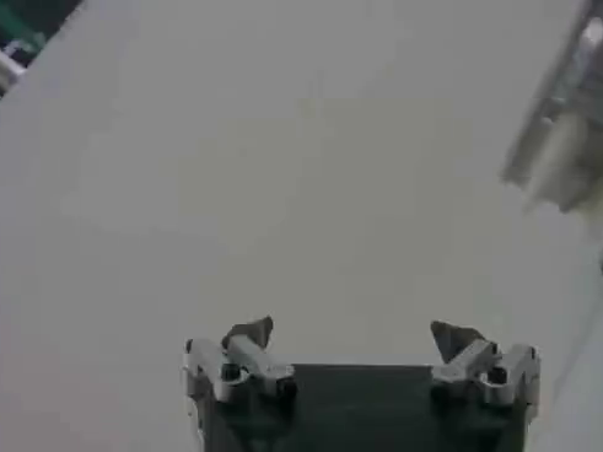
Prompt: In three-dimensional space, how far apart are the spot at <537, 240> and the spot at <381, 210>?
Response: Somewhere around 10.5 in.

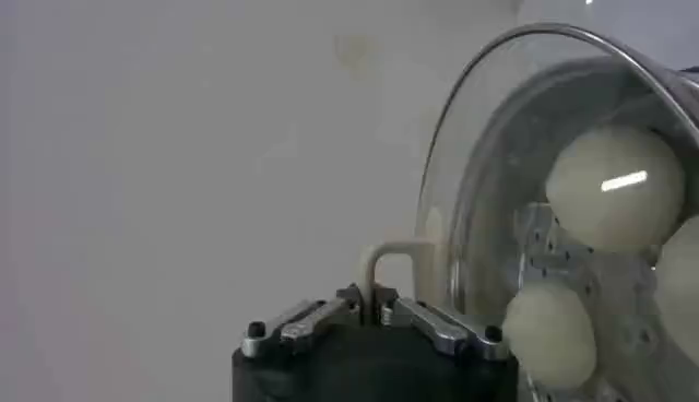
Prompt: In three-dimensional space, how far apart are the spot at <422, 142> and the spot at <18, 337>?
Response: Somewhere around 24.8 in.

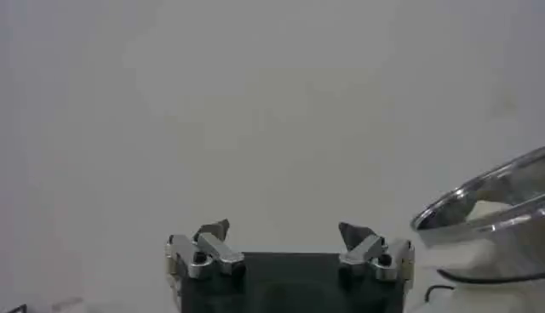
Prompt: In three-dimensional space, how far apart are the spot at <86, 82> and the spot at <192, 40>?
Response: Somewhere around 11.7 in.

